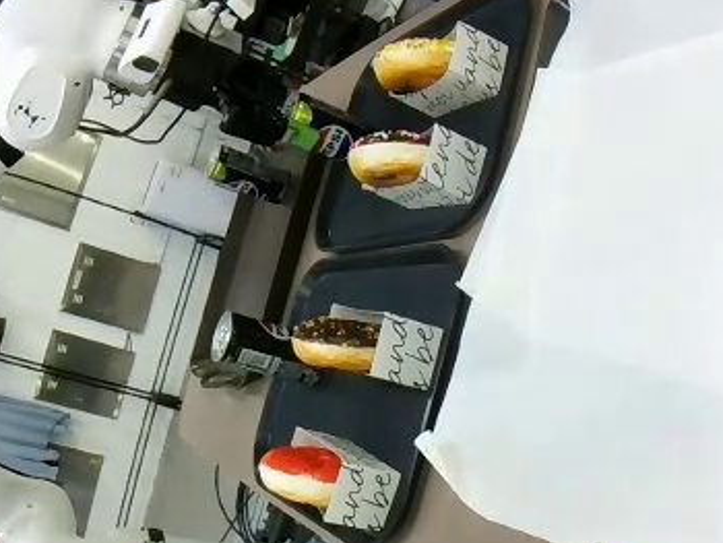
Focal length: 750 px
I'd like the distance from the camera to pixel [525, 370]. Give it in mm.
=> Roughly 469 mm.
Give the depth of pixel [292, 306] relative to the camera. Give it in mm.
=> Roughly 904 mm.
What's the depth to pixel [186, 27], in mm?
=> Roughly 677 mm.
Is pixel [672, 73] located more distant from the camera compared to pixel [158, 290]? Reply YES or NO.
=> NO.
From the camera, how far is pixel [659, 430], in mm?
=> Roughly 367 mm.
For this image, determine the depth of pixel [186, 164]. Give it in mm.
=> Roughly 4551 mm.
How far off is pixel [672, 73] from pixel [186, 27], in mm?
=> Roughly 448 mm.
